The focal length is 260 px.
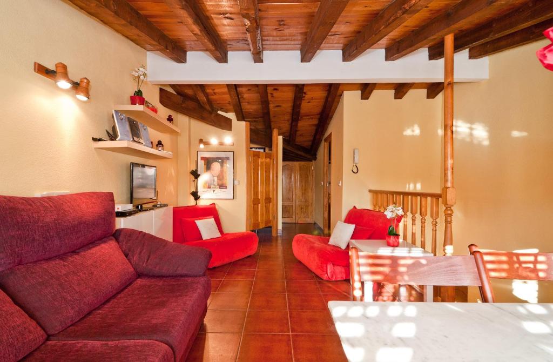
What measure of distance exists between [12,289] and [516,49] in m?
5.05

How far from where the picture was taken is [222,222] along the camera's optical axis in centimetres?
539

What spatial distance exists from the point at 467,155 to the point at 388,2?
255 cm

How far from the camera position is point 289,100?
5.21 m

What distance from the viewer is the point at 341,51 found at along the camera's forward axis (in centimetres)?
344

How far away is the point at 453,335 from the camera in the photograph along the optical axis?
28.9 inches

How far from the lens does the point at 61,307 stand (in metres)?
1.33

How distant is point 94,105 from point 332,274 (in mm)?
3089

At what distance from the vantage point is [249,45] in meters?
3.25

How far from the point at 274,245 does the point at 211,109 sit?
2.90 metres

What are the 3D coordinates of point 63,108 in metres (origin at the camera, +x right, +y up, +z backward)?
(-1.72, 0.58, -2.07)

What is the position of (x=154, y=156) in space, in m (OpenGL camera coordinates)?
(-1.67, 0.33, -3.51)

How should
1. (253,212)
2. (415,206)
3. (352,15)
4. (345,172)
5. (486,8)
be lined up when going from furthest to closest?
1. (253,212)
2. (345,172)
3. (415,206)
4. (352,15)
5. (486,8)

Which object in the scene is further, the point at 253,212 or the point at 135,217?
the point at 253,212

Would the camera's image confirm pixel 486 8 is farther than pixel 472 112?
No

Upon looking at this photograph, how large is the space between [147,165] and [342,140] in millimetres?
3191

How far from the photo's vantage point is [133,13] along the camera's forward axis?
8.21ft

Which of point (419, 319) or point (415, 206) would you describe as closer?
point (419, 319)

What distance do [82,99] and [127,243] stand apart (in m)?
1.29

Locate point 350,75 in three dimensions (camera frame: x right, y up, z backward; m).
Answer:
(0.99, 1.42, -3.45)

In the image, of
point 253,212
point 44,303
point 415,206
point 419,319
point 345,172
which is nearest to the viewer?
point 419,319

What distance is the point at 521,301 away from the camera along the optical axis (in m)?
3.09

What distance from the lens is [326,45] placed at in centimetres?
330
